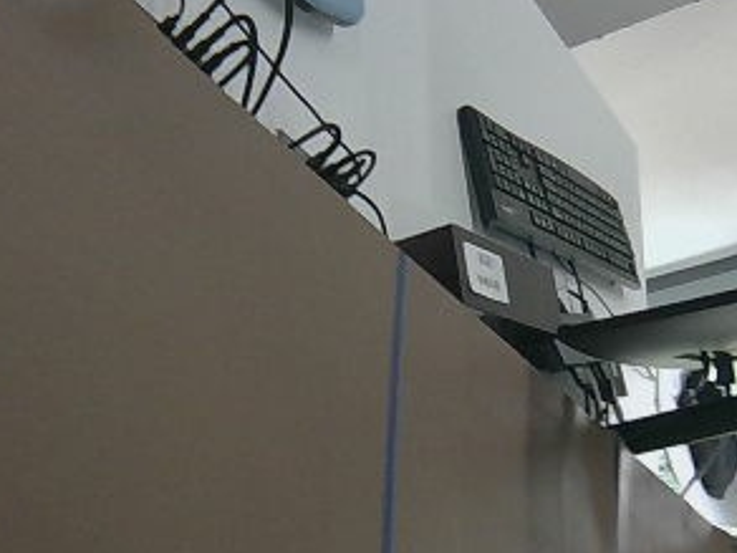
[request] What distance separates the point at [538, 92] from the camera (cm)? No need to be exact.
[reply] approximately 154cm
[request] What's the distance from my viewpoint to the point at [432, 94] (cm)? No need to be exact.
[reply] approximately 126cm
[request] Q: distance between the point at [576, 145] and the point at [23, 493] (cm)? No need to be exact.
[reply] approximately 118cm
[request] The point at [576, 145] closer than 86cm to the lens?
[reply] no
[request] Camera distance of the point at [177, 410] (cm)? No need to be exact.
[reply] approximately 67cm
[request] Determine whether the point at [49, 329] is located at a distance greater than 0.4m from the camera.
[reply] yes
